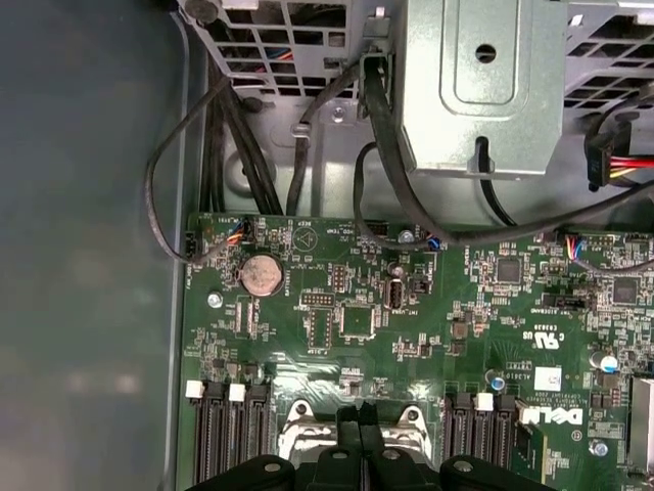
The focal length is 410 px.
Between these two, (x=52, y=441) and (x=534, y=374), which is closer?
(x=52, y=441)

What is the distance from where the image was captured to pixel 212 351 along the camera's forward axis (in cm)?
20.5

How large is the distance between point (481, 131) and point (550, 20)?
0.039m

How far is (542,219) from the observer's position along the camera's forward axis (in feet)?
0.704

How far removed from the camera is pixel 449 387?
7.97 inches

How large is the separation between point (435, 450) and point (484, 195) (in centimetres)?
13.1

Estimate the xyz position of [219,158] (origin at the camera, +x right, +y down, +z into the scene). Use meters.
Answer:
(-0.058, -0.051, 0.220)

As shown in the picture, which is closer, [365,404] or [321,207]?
[365,404]

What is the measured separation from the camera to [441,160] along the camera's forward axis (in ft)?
0.397

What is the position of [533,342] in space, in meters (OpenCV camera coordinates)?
(0.104, 0.045, 0.201)

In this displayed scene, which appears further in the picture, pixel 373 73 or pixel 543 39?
pixel 373 73

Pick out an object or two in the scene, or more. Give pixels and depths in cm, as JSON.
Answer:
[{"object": "board", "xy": [409, 307], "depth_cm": 20.3}, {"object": "metal drive cage", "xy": [480, 81], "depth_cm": 12.0}]

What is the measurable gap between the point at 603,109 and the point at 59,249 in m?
0.249

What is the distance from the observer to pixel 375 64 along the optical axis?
0.144 meters

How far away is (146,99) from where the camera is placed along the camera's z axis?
163mm

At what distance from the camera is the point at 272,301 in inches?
8.05

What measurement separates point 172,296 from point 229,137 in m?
0.090

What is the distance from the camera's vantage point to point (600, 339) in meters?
0.200
